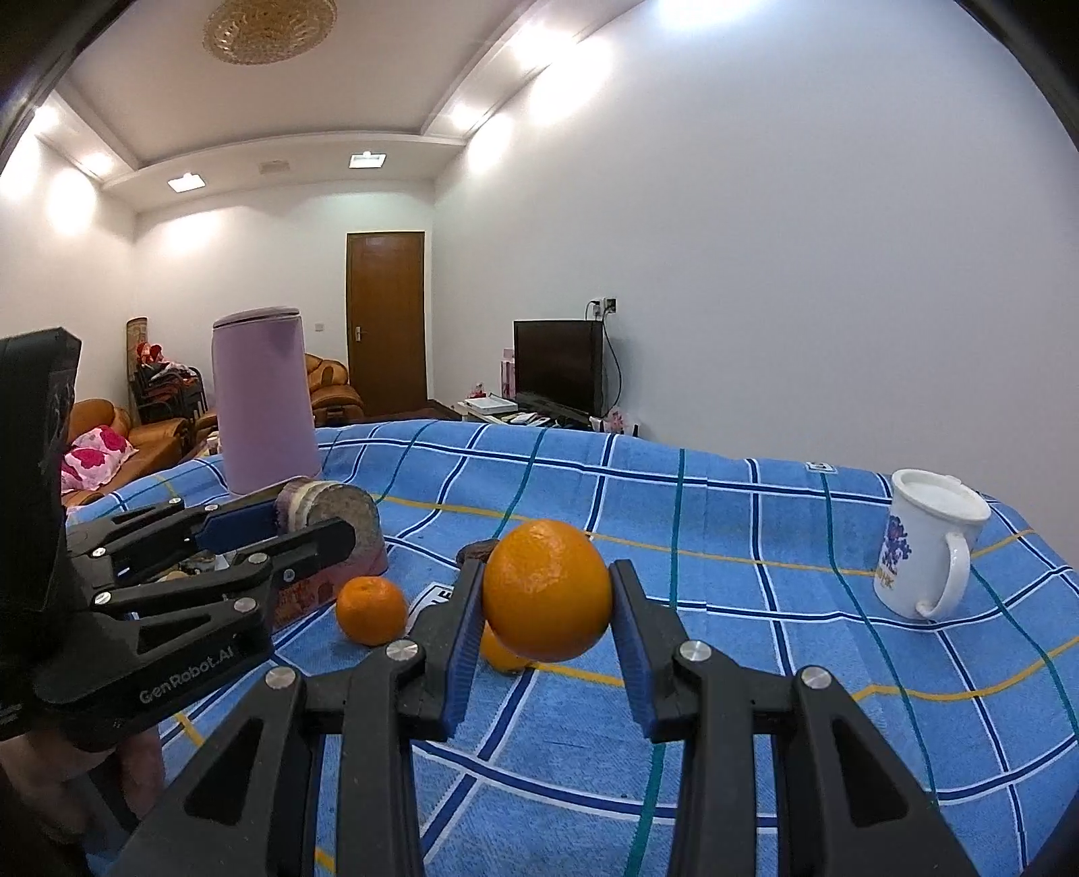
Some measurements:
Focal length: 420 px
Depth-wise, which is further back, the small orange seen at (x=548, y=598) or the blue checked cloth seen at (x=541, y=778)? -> the blue checked cloth
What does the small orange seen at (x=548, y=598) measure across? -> 3.4 centimetres
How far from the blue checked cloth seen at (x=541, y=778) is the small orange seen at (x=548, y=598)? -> 11.6 centimetres
